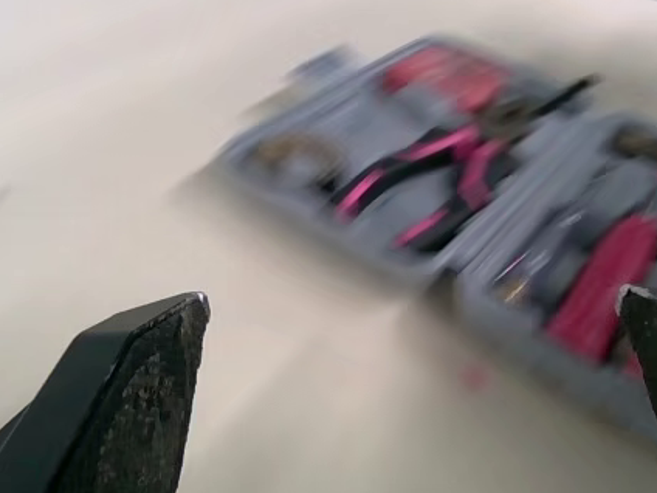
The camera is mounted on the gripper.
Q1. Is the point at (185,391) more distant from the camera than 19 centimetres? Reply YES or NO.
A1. NO.

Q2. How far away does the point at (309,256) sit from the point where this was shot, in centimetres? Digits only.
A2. 24.2

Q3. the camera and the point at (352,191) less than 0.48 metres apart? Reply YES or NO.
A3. YES.

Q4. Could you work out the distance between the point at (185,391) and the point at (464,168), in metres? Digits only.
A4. 0.221

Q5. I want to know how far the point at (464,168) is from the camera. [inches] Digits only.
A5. 11.3

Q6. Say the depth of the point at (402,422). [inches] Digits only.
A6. 7.7

